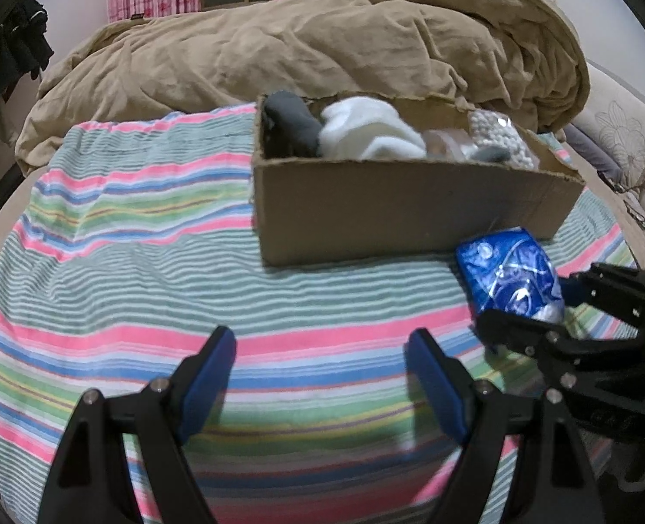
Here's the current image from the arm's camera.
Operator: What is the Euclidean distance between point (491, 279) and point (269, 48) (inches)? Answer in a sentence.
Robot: The 3D distance between point (491, 279) and point (269, 48) comes to 14.4 inches.
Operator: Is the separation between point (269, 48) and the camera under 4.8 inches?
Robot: nope
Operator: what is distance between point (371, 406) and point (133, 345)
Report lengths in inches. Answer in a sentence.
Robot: The direct distance between point (371, 406) and point (133, 345) works out to 4.5 inches.
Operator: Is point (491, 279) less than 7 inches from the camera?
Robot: yep
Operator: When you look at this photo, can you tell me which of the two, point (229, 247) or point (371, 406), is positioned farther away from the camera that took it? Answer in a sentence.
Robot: Of point (229, 247) and point (371, 406), the one farther from the camera is point (229, 247).
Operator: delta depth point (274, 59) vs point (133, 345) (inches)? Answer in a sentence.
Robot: The camera's distance to point (274, 59) is greater than its distance to point (133, 345) by 6.6 inches.
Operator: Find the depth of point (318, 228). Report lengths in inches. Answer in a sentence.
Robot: Measured from the camera, point (318, 228) is 5.0 inches away.
